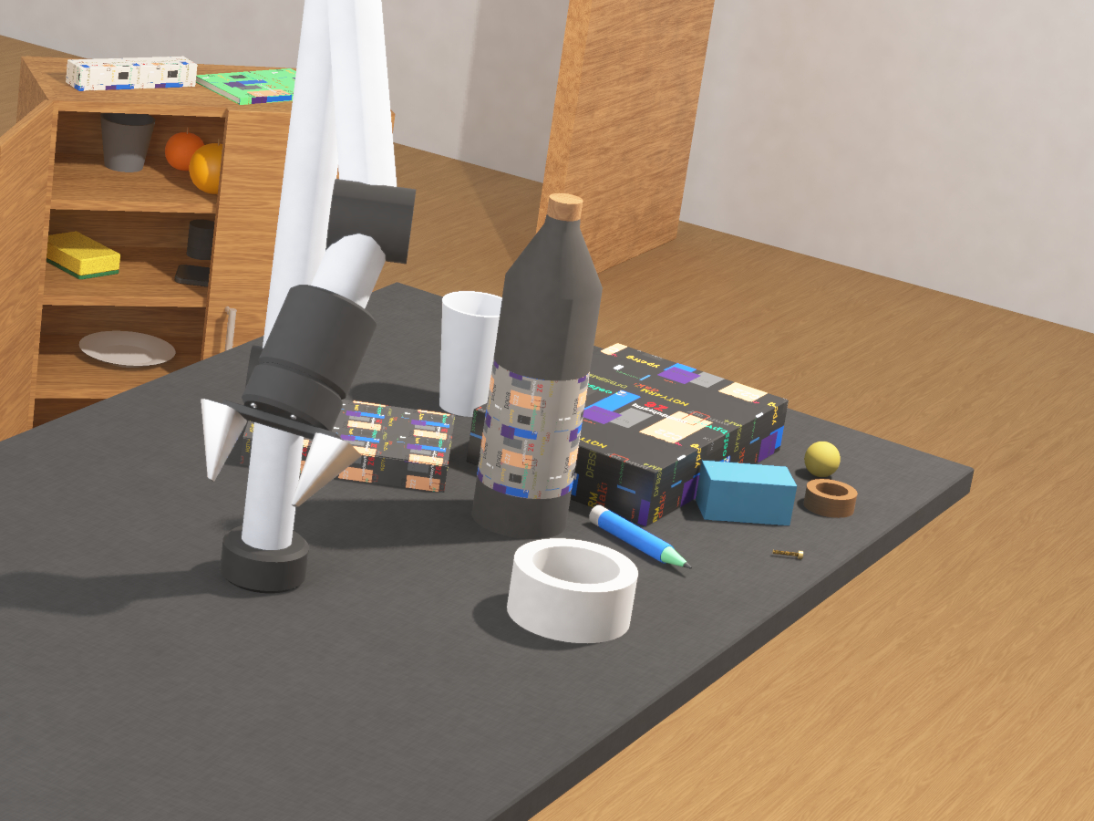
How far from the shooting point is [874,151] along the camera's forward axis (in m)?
6.400

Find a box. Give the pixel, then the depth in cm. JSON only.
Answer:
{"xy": [658, 432], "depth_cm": 280.5}

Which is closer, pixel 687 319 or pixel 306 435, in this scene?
pixel 306 435

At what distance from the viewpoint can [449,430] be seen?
2.814m

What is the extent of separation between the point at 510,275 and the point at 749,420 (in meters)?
0.372

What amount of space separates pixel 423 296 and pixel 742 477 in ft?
2.007

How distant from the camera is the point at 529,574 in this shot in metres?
2.477

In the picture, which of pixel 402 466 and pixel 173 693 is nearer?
pixel 173 693

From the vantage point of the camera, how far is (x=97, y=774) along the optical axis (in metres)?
2.155

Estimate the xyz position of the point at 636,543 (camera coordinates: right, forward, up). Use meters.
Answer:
(0.082, 2.671, -0.121)

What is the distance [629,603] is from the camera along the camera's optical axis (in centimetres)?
249.8

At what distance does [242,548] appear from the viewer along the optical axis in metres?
2.477

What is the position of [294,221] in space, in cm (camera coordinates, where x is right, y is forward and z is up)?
(-20.7, 240.9, 15.5)

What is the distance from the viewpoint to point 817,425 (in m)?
3.044

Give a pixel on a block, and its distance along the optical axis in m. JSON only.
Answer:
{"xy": [746, 493], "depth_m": 2.762}

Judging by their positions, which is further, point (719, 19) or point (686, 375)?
point (719, 19)

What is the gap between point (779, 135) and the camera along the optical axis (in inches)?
255.37

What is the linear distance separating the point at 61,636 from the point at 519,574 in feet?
1.284

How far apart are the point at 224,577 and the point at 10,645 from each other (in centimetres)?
23.3
